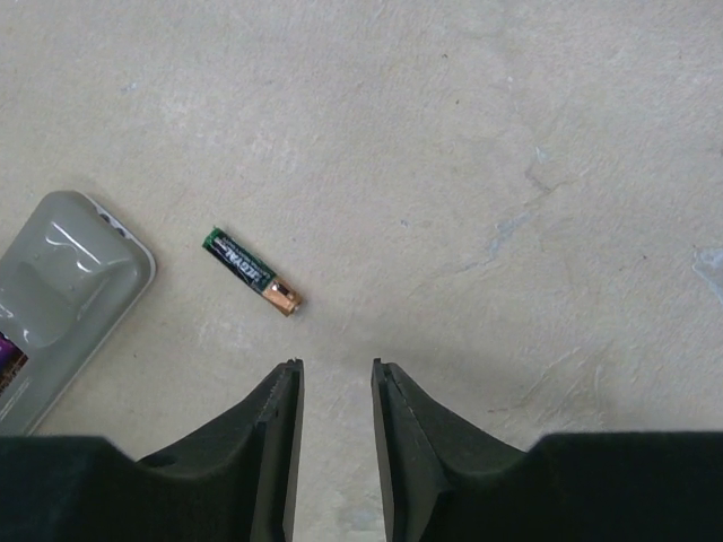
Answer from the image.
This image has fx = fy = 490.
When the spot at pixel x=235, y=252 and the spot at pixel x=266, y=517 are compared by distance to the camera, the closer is the spot at pixel x=266, y=517.
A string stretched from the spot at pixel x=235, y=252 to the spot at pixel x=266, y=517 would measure 11.6 cm.
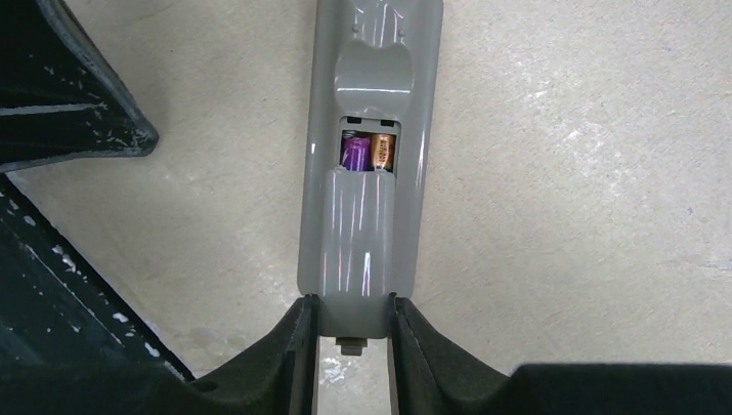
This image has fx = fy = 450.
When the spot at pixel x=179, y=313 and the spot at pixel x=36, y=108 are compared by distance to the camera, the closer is the spot at pixel x=36, y=108.
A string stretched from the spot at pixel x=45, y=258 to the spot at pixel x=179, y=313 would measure 6.3 cm.
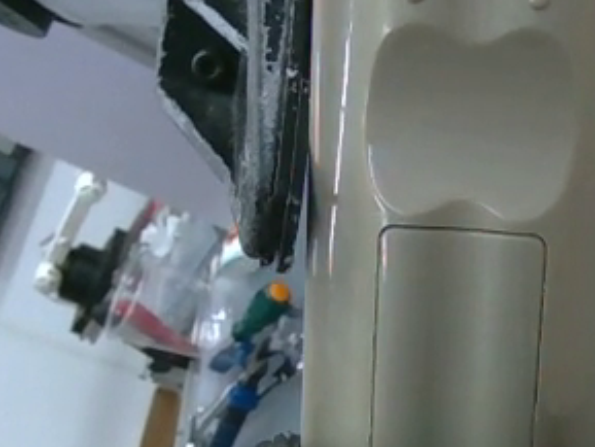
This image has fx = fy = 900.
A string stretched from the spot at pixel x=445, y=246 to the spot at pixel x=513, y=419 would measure 2.7 cm.
